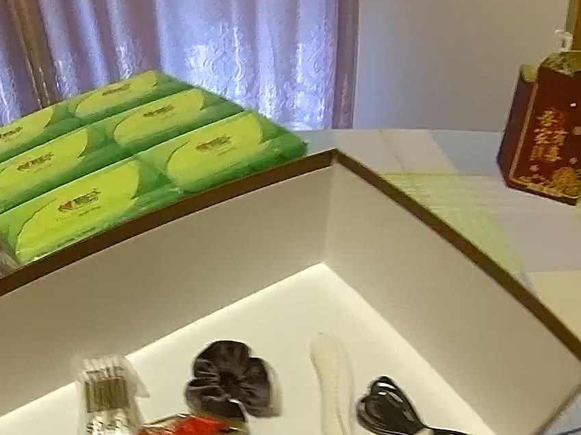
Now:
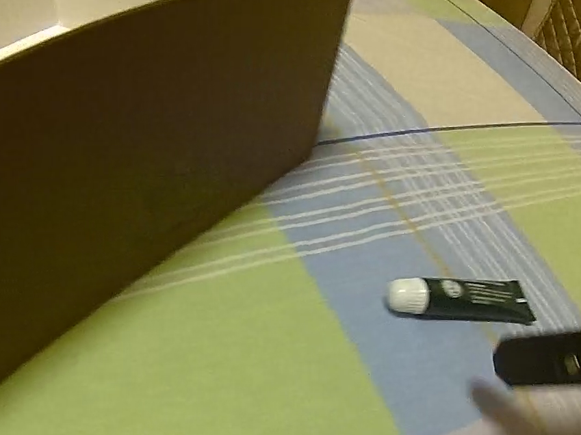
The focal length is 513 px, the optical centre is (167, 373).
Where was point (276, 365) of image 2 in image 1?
out of view
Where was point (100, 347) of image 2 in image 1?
out of view
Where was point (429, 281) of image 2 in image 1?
out of view
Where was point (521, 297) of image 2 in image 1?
out of view
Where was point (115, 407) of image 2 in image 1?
out of view
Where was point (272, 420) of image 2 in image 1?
out of view
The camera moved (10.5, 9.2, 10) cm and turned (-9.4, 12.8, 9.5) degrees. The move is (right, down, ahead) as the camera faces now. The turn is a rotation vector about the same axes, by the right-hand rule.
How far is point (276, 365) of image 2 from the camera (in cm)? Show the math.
Match in image 1: out of view, so can't triangulate
Depth by eye ~ 19.8 cm
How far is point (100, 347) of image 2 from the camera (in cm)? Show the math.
Match in image 1: out of view, so can't triangulate
Depth by eye ~ 20.3 cm
